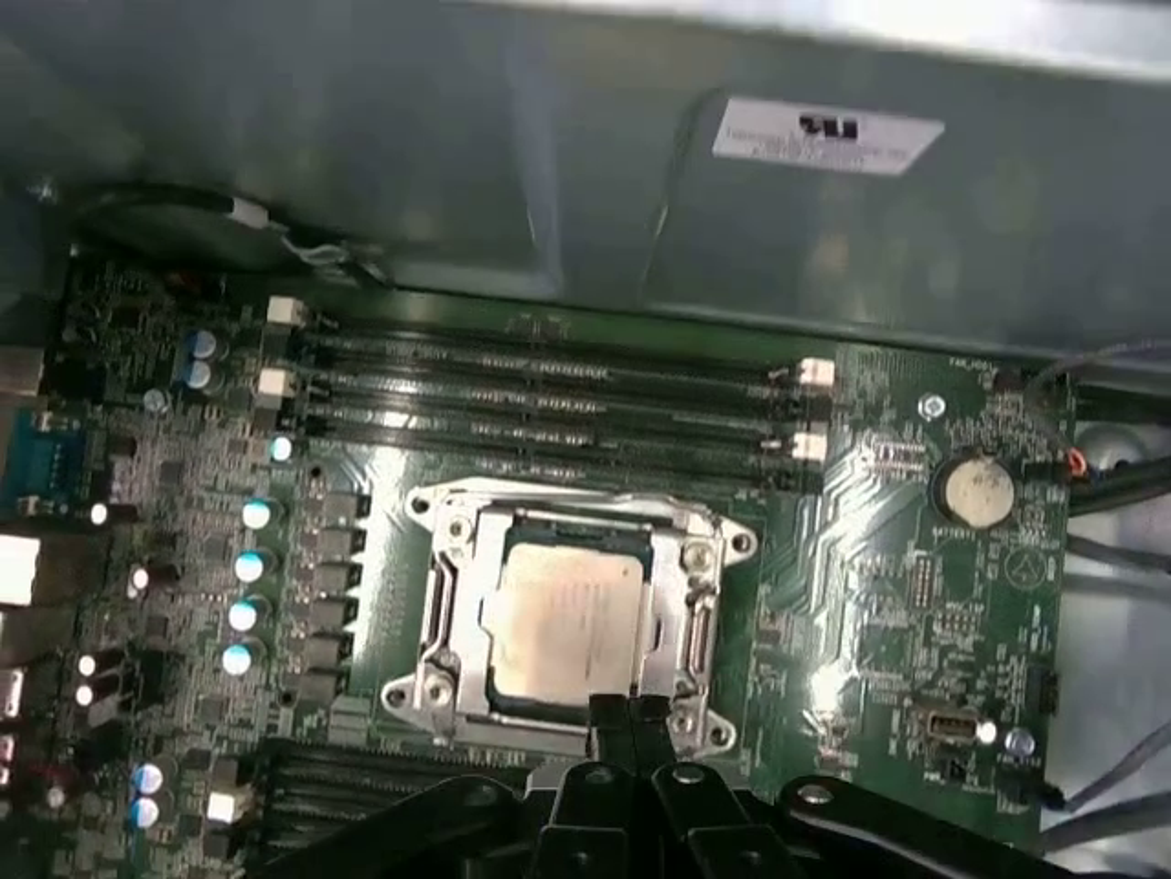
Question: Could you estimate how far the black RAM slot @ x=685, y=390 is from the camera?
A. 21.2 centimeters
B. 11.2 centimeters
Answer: A

